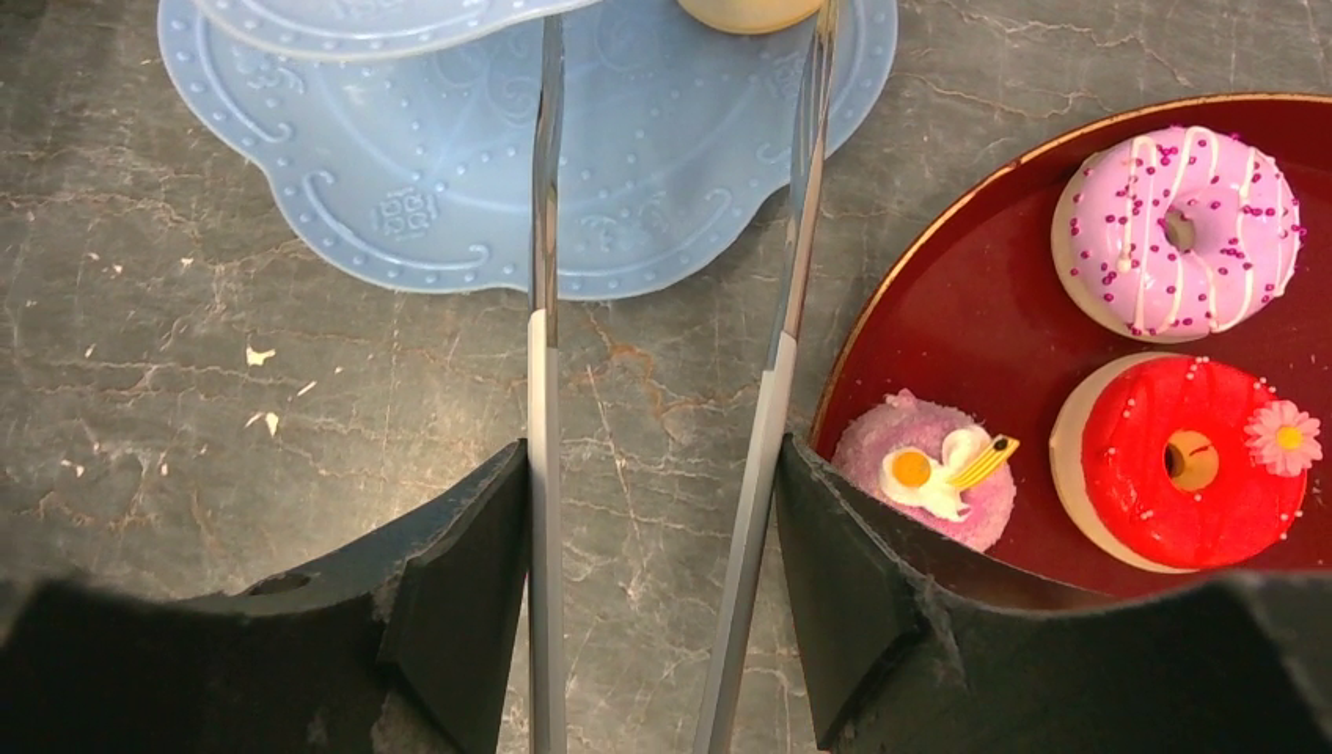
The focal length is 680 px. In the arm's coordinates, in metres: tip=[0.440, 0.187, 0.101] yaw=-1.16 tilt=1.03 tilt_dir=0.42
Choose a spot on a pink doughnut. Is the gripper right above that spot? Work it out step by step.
Pink doughnut: pixel (1177, 231)
Going straight down, the gripper lands at: (662, 463)
Error right in the image ≈ 0.164 m
Error up in the image ≈ 0.070 m
Image right, in the arm's axes = (cos(yaw), sin(yaw)) = (cos(-1.16), sin(-1.16)) = (0.399, -0.917)
Image up, in the arm's axes = (-sin(yaw), cos(yaw)) = (0.917, 0.399)
Move = error right · image right + error up · image up = 0.164 · (0.399, -0.917) + 0.070 · (0.917, 0.399) = (0.130, -0.122) m
New position = tip + move = (0.440, 0.187) + (0.130, -0.122) = (0.570, 0.065) m
Distance to move = √(0.130² + (-0.122)²) = 0.178 m
Lined up (within 0.02 m)? 0.178 ≥ 0.02, so no
